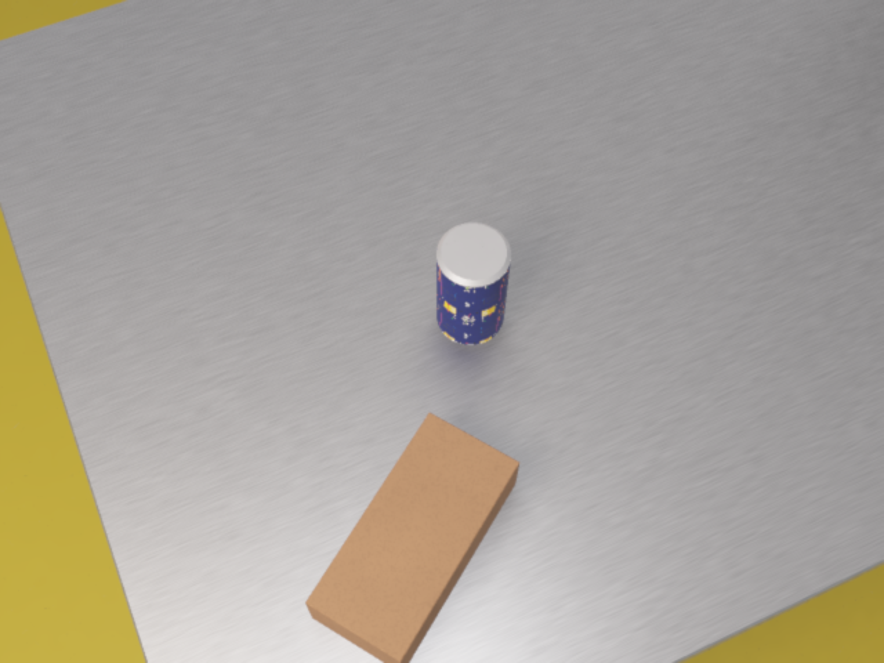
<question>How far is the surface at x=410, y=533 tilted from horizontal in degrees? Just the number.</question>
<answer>0</answer>
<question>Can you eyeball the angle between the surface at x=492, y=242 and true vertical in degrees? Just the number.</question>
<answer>90</answer>
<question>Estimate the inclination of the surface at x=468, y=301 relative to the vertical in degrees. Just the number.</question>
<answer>0</answer>
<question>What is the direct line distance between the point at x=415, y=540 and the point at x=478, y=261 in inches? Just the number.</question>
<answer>10</answer>
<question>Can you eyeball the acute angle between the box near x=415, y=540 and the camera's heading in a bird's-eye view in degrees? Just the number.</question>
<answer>30</answer>
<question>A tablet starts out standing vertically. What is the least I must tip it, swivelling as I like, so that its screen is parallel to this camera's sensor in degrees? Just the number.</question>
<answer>63</answer>
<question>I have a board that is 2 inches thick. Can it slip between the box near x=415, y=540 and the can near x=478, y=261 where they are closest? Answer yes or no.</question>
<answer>Yes.</answer>
